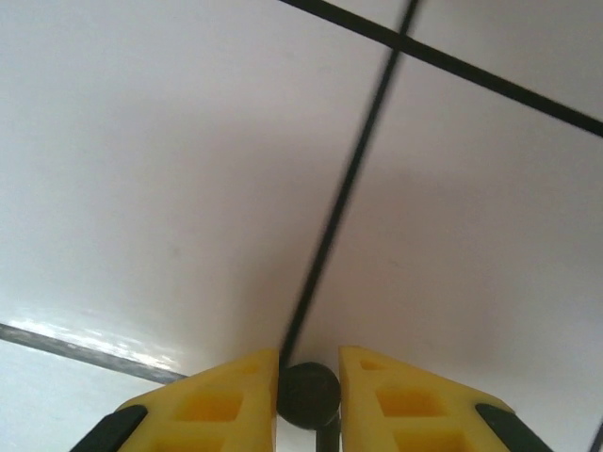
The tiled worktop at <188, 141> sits 89 mm from the camera.
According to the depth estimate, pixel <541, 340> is 105 mm from the camera.
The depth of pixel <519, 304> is 103 mm.
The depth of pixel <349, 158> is 93 mm.
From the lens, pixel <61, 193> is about 88 mm away.
